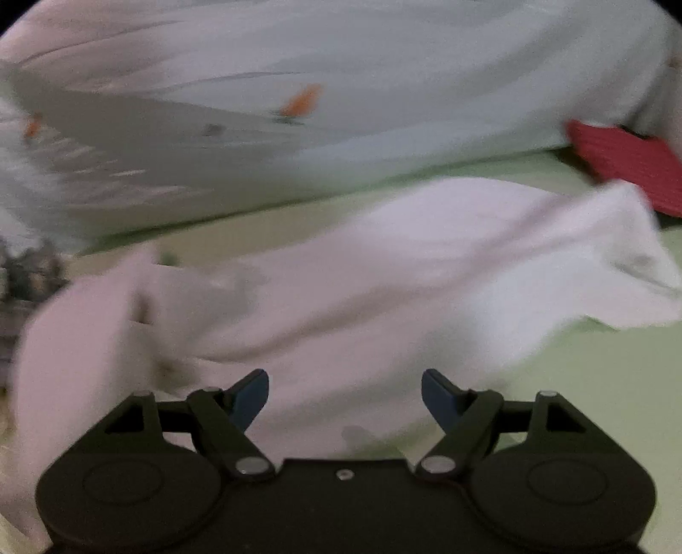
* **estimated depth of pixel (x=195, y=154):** 0.381 metres
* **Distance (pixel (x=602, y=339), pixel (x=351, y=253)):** 0.289 metres
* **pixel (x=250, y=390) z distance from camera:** 0.111 metres
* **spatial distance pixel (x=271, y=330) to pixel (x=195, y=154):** 0.286 metres
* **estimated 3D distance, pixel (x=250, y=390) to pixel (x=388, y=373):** 0.154 metres
